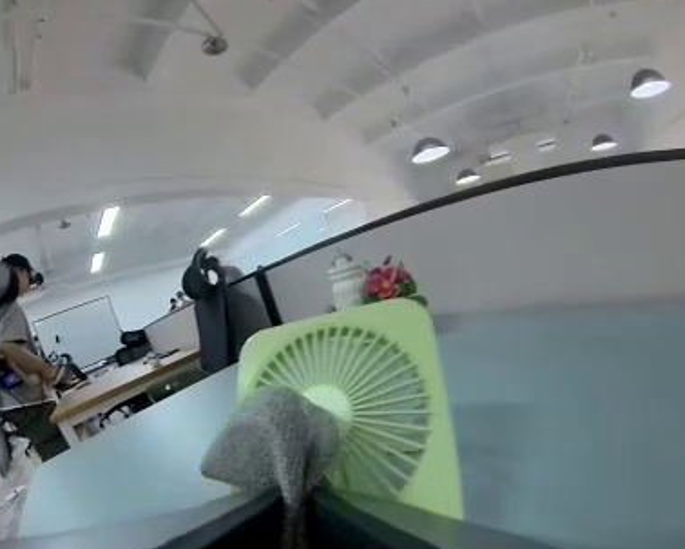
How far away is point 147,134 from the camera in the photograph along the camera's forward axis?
2.253m

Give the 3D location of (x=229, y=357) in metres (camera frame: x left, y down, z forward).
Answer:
(0.362, 0.257, 0.795)

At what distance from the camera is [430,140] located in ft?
11.944

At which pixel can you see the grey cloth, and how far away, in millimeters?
[267,443], 91 millimeters

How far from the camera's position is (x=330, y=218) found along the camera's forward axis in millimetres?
5713

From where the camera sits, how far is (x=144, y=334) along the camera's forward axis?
6.324ft

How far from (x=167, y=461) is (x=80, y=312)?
4.057 metres

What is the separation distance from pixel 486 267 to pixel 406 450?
51.9 cm

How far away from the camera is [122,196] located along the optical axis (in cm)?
196.8

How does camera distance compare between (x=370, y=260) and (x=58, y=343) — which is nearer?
(x=370, y=260)

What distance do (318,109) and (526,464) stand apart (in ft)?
16.283

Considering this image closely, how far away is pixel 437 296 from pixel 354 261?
21.0 centimetres

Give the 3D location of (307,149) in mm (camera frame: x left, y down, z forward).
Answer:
(477, -1855, 4032)

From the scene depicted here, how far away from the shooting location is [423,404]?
0.122 metres

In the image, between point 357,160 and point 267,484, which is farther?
point 357,160

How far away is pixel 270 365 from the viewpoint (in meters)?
0.166

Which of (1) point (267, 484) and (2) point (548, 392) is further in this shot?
(2) point (548, 392)

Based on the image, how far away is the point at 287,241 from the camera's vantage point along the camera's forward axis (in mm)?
5541
